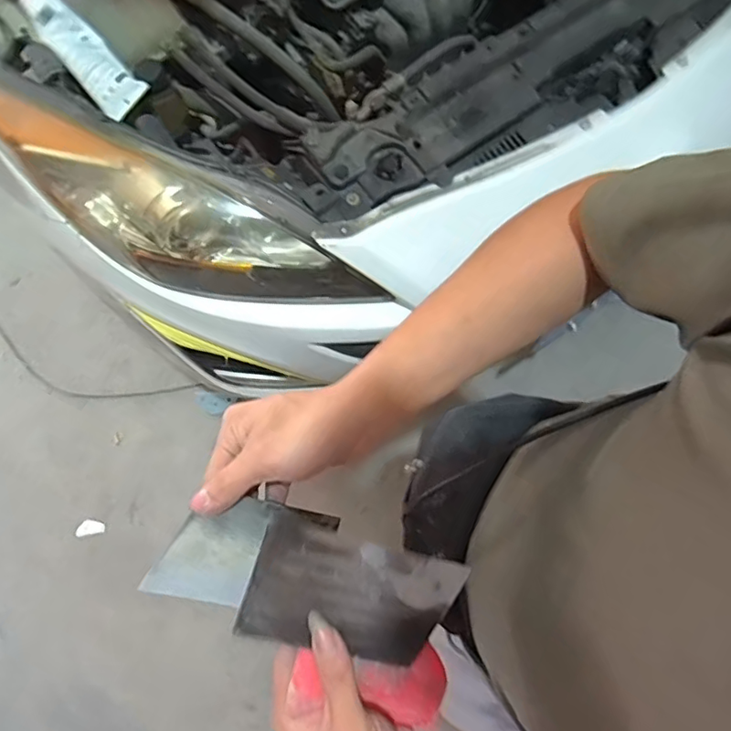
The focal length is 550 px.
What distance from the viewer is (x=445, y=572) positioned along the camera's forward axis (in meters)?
0.379

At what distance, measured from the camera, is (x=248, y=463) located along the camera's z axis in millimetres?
339

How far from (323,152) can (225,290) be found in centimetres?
25.6

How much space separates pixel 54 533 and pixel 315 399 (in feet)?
4.316

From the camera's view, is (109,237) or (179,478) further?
(179,478)

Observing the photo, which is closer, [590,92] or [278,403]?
[278,403]

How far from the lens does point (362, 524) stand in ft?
4.020

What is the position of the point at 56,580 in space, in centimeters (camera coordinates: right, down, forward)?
(-75.2, 52.3, 132.8)

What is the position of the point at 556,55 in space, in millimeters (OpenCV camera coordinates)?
(293, -475, 848)

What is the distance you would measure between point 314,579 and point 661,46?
95.3 cm

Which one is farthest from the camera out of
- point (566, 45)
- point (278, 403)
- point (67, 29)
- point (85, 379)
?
point (85, 379)

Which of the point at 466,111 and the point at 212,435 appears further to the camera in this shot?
the point at 212,435

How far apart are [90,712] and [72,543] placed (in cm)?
37.8

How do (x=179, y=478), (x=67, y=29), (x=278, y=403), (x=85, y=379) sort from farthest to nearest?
(x=85, y=379) → (x=179, y=478) → (x=67, y=29) → (x=278, y=403)

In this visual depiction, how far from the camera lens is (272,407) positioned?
35.4 cm

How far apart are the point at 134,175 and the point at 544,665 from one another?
747 mm

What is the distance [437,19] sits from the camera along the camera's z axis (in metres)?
0.918

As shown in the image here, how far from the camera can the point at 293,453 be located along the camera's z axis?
13.30 inches

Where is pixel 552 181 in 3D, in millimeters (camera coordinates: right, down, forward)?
(273, -269, 810)

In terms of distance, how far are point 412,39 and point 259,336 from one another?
55.9 centimetres

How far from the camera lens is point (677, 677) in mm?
232

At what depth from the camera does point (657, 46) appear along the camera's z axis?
0.868 meters

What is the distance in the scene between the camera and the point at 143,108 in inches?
31.92
